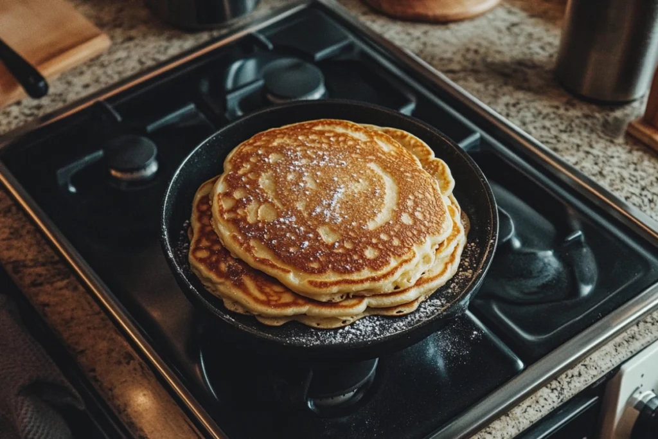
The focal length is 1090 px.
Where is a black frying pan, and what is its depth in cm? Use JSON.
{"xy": [369, 326], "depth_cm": 81.4}
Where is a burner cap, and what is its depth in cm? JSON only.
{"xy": [293, 81], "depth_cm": 106.7}
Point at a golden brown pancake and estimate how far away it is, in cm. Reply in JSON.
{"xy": [288, 301], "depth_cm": 81.1}
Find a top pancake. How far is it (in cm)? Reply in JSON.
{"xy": [329, 210], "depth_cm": 85.2}
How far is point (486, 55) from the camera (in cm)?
116.0
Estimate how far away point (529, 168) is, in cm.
99.5
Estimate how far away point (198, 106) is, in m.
1.087
